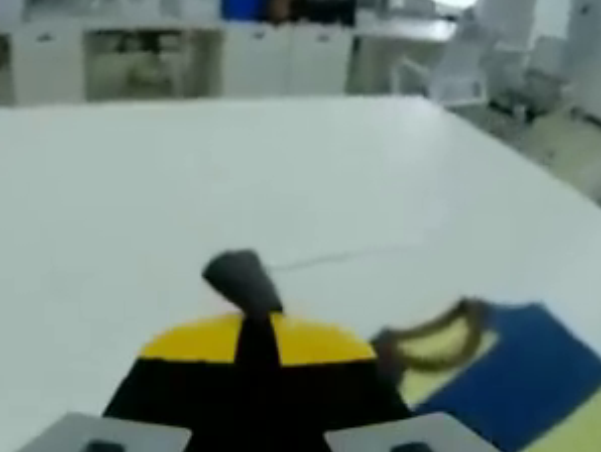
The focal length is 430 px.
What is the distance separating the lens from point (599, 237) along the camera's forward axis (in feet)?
2.129

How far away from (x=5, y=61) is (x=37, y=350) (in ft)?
9.895

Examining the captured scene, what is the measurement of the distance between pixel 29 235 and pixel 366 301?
1.418 ft

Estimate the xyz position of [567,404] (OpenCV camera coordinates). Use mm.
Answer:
(281, 204, 360)

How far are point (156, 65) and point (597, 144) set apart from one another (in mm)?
4496

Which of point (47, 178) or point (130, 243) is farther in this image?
point (47, 178)

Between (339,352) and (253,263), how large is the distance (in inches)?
2.28

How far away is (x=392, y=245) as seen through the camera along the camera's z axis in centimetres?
58.9

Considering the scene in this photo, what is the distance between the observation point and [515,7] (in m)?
3.478

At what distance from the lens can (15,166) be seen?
61.0cm

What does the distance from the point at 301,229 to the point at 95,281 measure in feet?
0.928

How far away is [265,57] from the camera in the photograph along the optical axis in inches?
88.96

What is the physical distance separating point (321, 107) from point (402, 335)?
0.730 meters

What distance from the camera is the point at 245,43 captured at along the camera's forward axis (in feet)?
7.135

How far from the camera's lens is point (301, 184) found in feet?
2.297

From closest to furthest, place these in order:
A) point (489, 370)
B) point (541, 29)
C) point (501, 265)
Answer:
point (489, 370), point (501, 265), point (541, 29)

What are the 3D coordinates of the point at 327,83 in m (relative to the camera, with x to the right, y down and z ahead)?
(0.175, -0.857, 2.502)

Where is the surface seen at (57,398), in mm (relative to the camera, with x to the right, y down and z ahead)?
(-205, 166, 316)

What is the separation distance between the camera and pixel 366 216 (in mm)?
643

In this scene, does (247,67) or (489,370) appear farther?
(247,67)

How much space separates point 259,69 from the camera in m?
2.290

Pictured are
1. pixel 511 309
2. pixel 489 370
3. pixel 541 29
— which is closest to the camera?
pixel 489 370

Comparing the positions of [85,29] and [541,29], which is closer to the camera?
[85,29]
